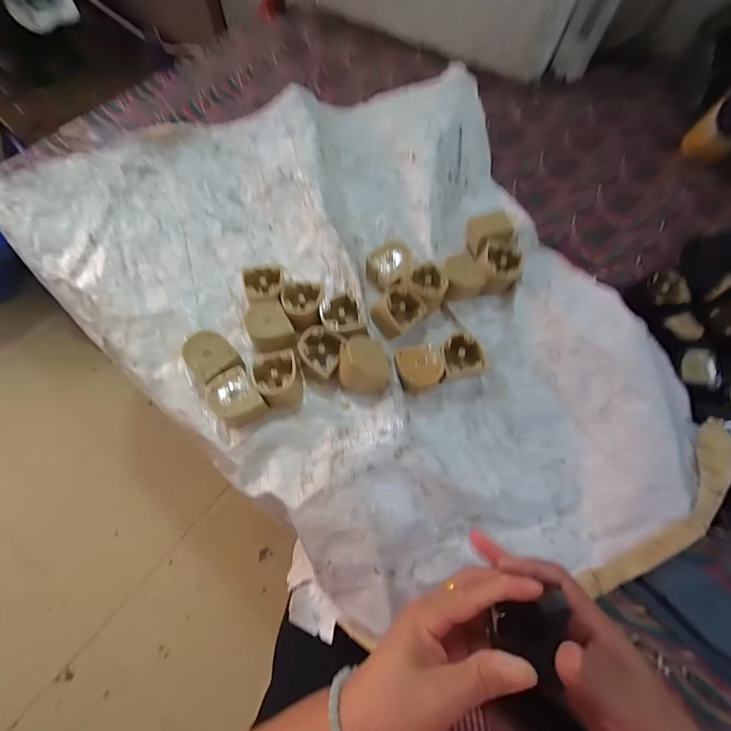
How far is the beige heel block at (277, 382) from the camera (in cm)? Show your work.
Endpoints: (278, 351), (278, 409)
Physical size ≈ 6.2 cm
Size in the image = 409 − 351 = 58 px
Focal length ≈ 360 px
Depth = focal length × physical size / size in the image = 360 × 6.2 / 58 = 38.5 cm
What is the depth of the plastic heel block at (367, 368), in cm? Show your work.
Endpoints: (363, 335), (363, 394)
Physical size ≈ 6.3 cm
Size in the image = 394 − 335 = 59 px
Depth = focal length × physical size / size in the image = 360 × 6.3 / 59 = 38.4 cm
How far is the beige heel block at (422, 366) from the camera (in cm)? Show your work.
Endpoints: (396, 368), (445, 369)
Physical size ≈ 5.3 cm
Size in the image = √((445 − 396)² + (369 − 368)²) = 49 px
Depth = focal length × physical size / size in the image = 360 × 5.3 / 49 = 38.9 cm
